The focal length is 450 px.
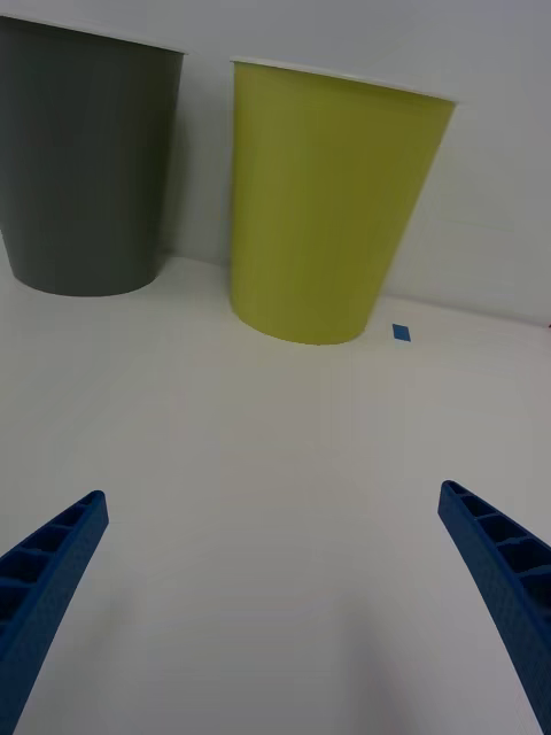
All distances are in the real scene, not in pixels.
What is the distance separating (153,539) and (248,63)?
1.151 feet

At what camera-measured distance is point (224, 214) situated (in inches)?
22.73

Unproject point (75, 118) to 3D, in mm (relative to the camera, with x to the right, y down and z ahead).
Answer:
(-163, -206, 367)

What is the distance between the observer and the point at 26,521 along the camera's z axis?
241 millimetres

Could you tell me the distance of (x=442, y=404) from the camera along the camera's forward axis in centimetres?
40.5

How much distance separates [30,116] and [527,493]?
484mm

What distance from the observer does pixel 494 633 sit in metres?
0.230

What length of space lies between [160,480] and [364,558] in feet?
0.430

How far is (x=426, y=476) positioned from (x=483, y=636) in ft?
0.368

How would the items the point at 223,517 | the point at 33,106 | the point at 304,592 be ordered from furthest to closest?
the point at 33,106, the point at 223,517, the point at 304,592

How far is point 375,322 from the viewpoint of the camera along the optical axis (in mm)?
532

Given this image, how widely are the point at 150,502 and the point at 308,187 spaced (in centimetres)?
27.2

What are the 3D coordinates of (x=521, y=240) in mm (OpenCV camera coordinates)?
(310, -160, 558)

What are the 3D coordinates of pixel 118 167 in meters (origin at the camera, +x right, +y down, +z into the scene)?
(-0.142, -0.184, 0.408)

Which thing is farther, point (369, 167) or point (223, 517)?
point (369, 167)

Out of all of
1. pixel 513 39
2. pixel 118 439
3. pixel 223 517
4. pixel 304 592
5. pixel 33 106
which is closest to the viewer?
pixel 304 592

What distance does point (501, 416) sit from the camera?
1.326 feet

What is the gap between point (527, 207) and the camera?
53.6 centimetres

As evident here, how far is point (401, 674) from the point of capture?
0.206m

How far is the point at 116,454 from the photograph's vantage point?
293 millimetres

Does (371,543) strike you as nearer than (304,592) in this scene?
No

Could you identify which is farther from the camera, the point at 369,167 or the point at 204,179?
the point at 204,179

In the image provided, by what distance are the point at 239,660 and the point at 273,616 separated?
2.7 cm
